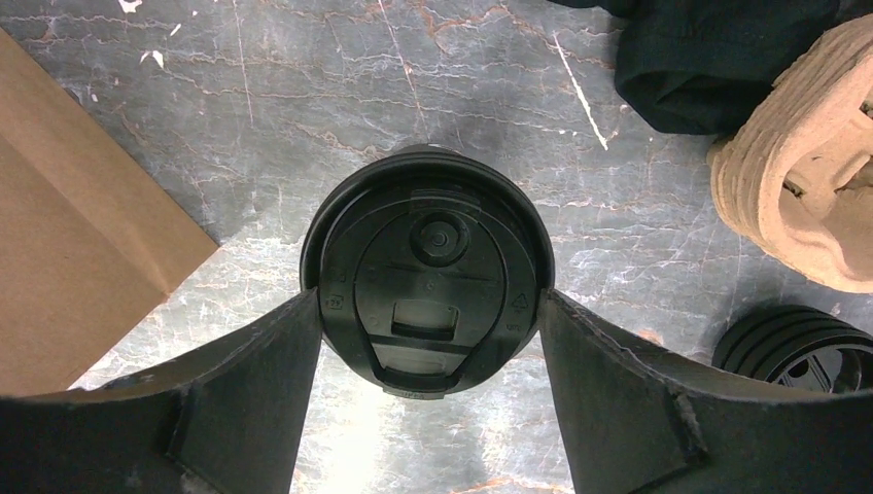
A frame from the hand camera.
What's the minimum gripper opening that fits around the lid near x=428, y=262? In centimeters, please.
About 8.5 centimeters
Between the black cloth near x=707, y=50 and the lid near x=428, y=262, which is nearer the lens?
The lid
